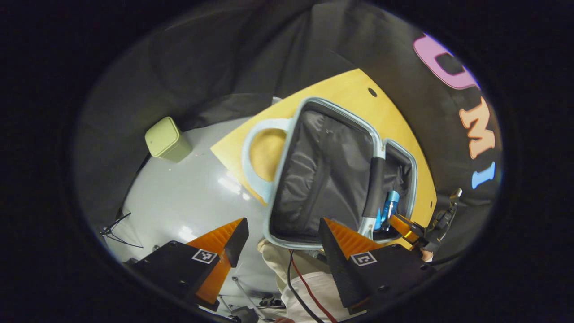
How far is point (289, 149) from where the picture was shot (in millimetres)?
234

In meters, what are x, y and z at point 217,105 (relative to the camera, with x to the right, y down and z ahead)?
(-0.409, -0.404, 0.716)

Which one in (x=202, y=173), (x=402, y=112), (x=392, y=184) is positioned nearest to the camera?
(x=392, y=184)

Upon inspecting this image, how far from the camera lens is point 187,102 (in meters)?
0.510

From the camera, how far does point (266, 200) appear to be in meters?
0.218

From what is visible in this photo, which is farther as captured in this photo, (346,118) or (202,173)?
(202,173)

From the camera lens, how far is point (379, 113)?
443 millimetres

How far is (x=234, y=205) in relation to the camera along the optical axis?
87.0 centimetres

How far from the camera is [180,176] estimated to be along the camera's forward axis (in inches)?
30.80

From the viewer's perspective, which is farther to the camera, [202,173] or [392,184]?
[202,173]

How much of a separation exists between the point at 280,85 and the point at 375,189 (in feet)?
3.254

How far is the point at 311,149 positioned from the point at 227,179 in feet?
2.528

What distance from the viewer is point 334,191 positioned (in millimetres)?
259

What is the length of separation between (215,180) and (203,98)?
0.582 metres

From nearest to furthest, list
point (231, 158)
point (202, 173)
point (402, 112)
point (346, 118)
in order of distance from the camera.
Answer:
point (231, 158), point (346, 118), point (402, 112), point (202, 173)

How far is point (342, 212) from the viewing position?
0.835ft

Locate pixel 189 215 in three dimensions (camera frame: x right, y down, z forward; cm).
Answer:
(-66.4, 38.7, 75.8)

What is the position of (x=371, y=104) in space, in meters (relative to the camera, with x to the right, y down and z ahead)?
(0.327, -0.263, 0.437)

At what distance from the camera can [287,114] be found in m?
0.306

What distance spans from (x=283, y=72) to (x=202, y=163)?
2.825ft

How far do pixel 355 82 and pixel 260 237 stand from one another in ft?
3.730

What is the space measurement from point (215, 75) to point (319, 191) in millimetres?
665

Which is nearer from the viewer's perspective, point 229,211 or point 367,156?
point 367,156
